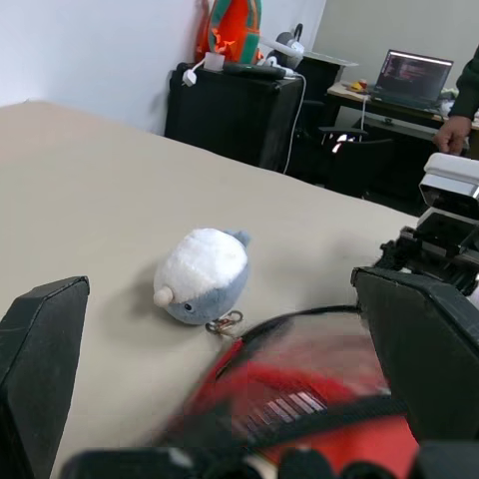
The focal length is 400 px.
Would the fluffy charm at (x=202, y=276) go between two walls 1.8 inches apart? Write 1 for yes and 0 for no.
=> 0
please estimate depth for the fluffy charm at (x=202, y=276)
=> 11.0 inches
